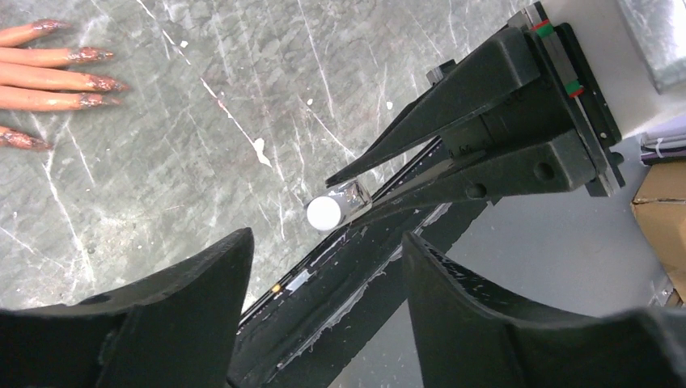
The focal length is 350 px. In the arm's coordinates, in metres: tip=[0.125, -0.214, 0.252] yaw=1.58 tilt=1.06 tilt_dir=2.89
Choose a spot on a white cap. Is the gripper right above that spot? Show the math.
White cap: at (324, 214)
Going straight down, the gripper lands at: (242, 236)
Offset right in the image ≈ 0.001 m
Offset up in the image ≈ 0.010 m
Image right, in the arm's axes = (cos(yaw), sin(yaw)) = (cos(1.58), sin(1.58)) = (-0.009, 1.000)
Image up, in the arm's axes = (-sin(yaw), cos(yaw)) = (-1.000, -0.009)
Move = offset right * image right + offset up * image up = 0.001 * (-0.009, 1.000) + 0.010 * (-1.000, -0.009) = (-0.010, 0.001) m
Goal = tip + move = (0.125, -0.214) + (-0.010, 0.001) = (0.115, -0.213) m
Distance to move = sqrt((-0.010)^2 + 0.001^2) = 0.010 m
Lined up (within 0.02 m)? 0.010 < 0.02, so yes
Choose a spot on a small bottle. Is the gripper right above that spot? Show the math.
Small bottle: at (344, 202)
Going straight down, the gripper lands at: (242, 236)
Offset right in the image ≈ 0.014 m
Offset up in the image ≈ 0.017 m
Image right, in the arm's axes = (cos(yaw), sin(yaw)) = (cos(1.58), sin(1.58)) = (-0.009, 1.000)
Image up, in the arm's axes = (-sin(yaw), cos(yaw)) = (-1.000, -0.009)
Move = offset right * image right + offset up * image up = 0.014 * (-0.009, 1.000) + 0.017 * (-1.000, -0.009) = (-0.017, 0.014) m
Goal = tip + move = (0.125, -0.214) + (-0.017, 0.014) = (0.108, -0.200) m
Distance to move = sqrt((-0.017)^2 + 0.014^2) = 0.022 m
Lined up (within 0.02 m)? 0.022 >= 0.02, so no
